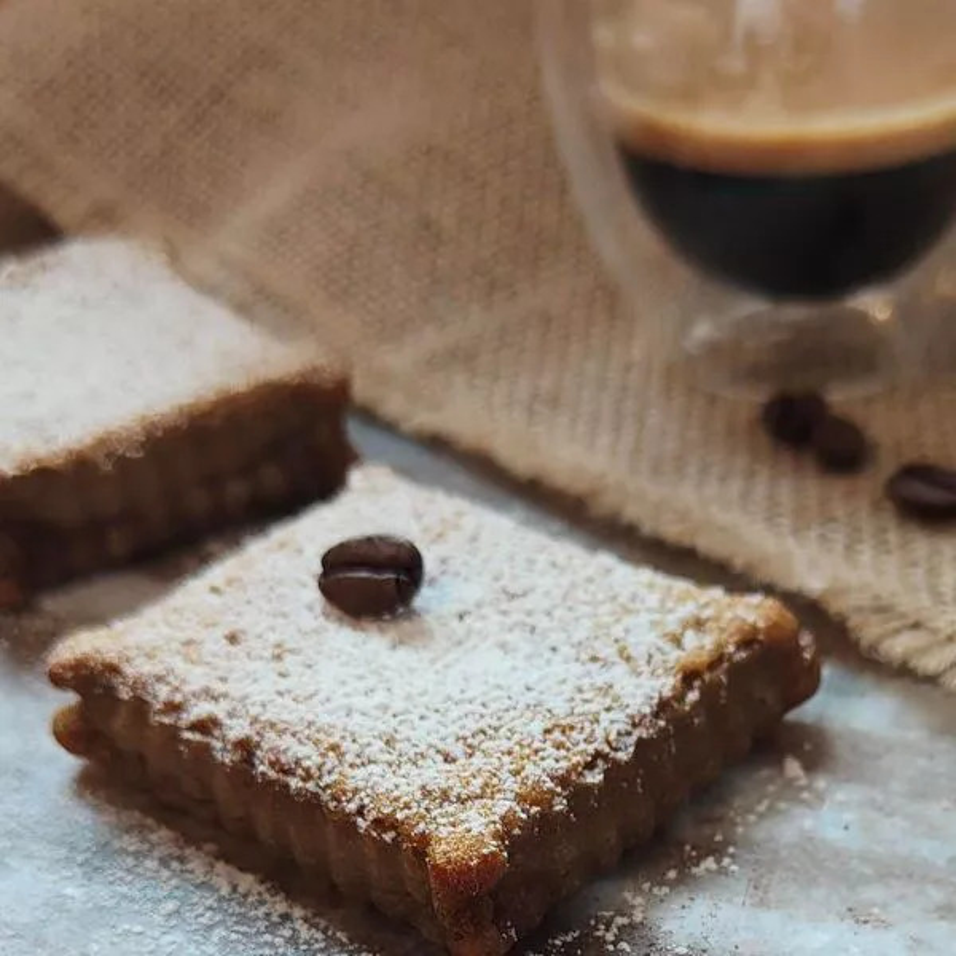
[request] Give me the difference in range between the spot at pixel (807, 133) and the golden brown cake top at (421, 677), the first being farther. [metres] No need to be exact.
[reply] 0.06 m farther.
[request] Please tell me the depth of the scattered coffee bean at (372, 575) as seen from the camera. [metres] No need to be exact.
[reply] Roughly 0.29 m.
[request] Is the spot at pixel (262, 201) less than 0.19 m away from where the picture was taken?
[reply] no
[request] What's the camera depth reading for the spot at pixel (227, 215) in metres? No need to be exact.
[reply] About 0.39 m.
[request] From the camera, how far is the spot at pixel (448, 448) in metres? No need to be exact.
[reply] Close to 0.35 m.
[request] The spot at pixel (448, 448) from the scattered coffee bean at (372, 575), distance in metres? No need to be exact.
[reply] About 0.06 m, straight-line.
